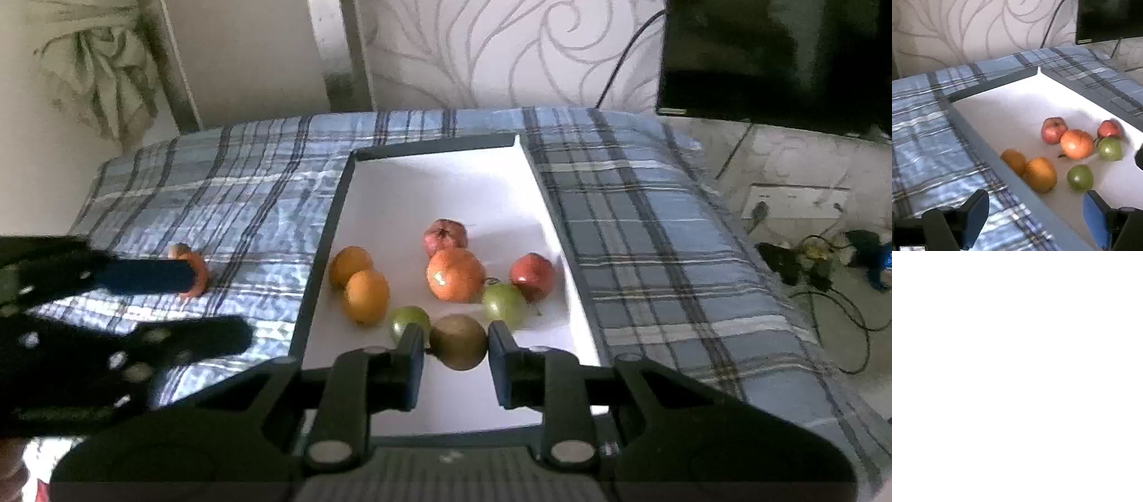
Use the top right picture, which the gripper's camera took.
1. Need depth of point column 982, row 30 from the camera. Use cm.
It's 65.6 centimetres away.
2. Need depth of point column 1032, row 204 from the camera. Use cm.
It's 25.2 centimetres away.
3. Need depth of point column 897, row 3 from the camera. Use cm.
It's 52.2 centimetres away.
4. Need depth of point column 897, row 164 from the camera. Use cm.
It's 33.3 centimetres away.
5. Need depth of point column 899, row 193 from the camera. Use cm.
It's 29.4 centimetres away.
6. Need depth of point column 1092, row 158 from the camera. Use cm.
It's 32.3 centimetres away.
